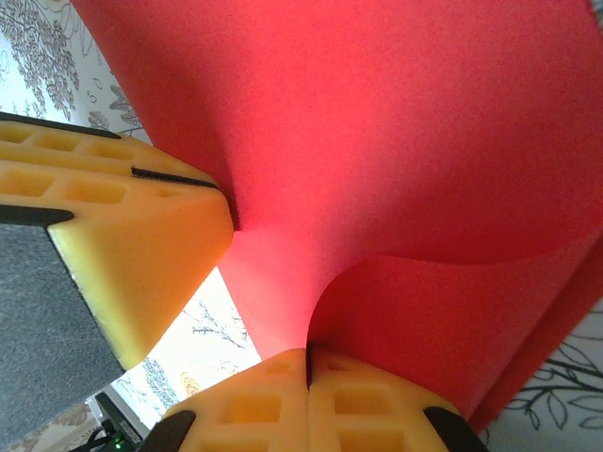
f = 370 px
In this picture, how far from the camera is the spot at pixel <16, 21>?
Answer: 6.2 inches.
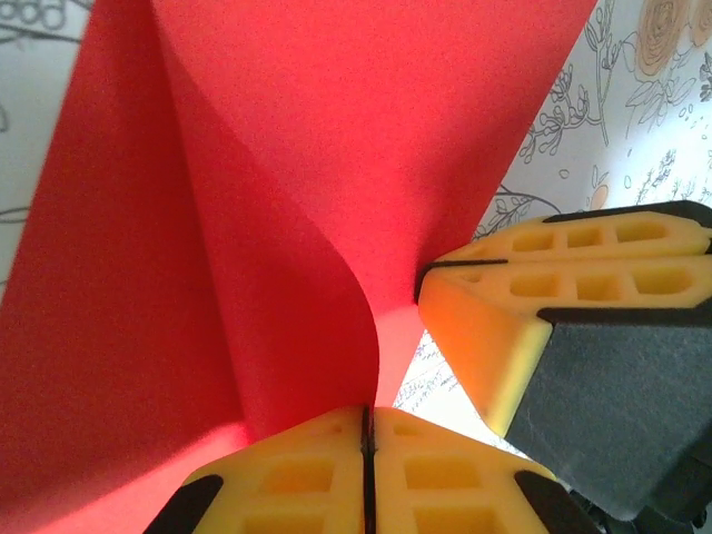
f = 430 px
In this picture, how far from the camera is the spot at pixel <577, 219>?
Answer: 4.5 inches.
